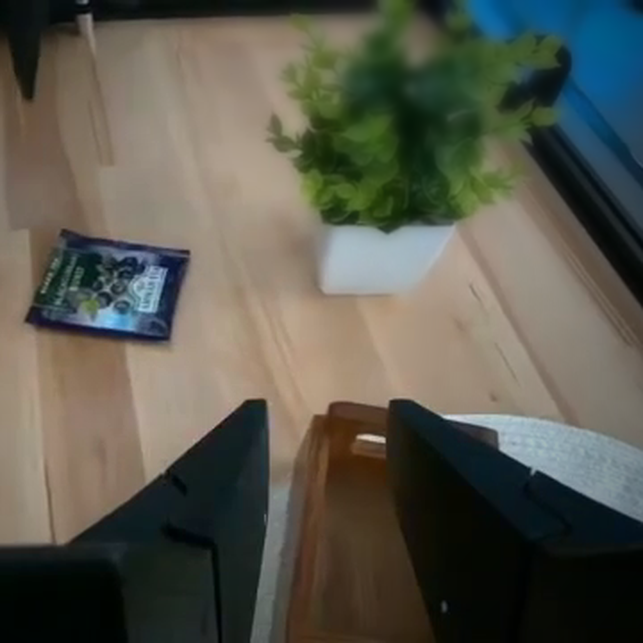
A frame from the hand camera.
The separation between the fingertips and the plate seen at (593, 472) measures 25.1 centimetres.
